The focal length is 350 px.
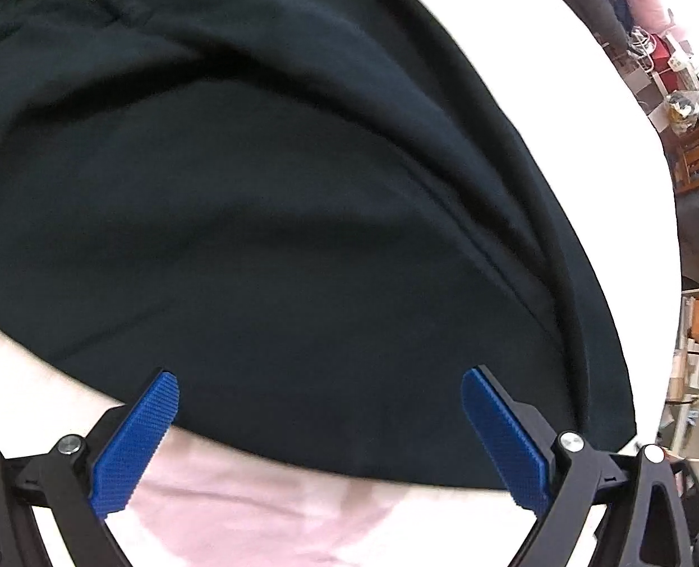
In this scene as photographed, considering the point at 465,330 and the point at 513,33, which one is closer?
the point at 465,330

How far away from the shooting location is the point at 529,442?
0.07 meters

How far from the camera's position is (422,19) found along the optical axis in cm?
23.6

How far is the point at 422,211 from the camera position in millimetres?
216

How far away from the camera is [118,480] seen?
0.06 m

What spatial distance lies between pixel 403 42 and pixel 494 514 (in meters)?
0.42

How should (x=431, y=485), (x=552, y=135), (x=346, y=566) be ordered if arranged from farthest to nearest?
(x=552, y=135), (x=431, y=485), (x=346, y=566)

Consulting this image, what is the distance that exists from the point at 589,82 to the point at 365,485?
74.0 centimetres

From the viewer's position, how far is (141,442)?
77 mm

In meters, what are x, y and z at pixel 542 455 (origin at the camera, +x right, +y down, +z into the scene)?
(0.047, 0.041, 0.066)

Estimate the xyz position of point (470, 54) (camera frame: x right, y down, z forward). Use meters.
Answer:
(0.129, -0.233, 0.282)

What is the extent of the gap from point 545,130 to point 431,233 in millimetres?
250

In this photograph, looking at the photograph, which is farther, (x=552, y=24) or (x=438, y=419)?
(x=552, y=24)

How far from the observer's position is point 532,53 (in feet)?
1.17

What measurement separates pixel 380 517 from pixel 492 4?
1.943ft

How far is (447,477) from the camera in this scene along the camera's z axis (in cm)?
21.2

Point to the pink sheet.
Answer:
(267,537)

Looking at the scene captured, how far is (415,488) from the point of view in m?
0.20
